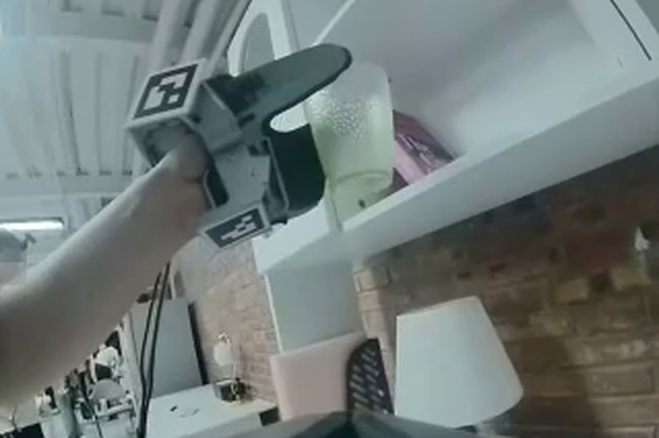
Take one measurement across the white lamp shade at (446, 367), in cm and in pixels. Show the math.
Physical size: about 16.9 cm
Edge pixels: (398, 381), (503, 351)
Size in the image = sqrt((503 - 398)^2 + (381 - 351)^2) = 109 px
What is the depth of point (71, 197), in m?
2.436
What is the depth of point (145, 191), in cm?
21.1
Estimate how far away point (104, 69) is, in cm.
147.4
